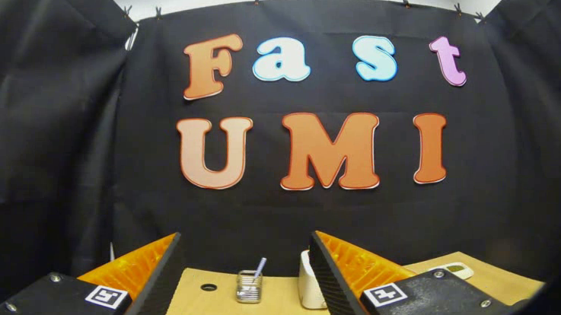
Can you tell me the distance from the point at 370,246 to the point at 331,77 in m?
0.738

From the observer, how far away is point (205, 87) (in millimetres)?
941

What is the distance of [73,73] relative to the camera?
644 millimetres

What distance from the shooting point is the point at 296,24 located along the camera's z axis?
3.156 ft

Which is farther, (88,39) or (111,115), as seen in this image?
(111,115)

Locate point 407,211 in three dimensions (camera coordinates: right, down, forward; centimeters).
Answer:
(47.8, 24.1, 82.9)

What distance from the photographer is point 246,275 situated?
687 millimetres

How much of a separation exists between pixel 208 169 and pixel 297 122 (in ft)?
1.239

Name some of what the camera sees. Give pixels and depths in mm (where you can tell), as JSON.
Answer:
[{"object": "small wire-mesh holder", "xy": [249, 288]}, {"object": "white cup", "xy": [310, 294], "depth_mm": 548}]

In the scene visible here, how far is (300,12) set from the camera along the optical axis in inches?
38.44

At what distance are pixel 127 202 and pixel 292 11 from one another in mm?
1238

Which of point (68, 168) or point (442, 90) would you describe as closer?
point (68, 168)

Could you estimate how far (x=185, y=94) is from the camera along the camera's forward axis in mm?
944

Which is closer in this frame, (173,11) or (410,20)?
(410,20)

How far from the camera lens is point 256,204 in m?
0.860

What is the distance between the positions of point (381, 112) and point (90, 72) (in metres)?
1.181

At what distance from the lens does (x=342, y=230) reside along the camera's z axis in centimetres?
83.1

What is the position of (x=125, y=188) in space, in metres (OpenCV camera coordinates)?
(-0.646, 0.167, 0.903)
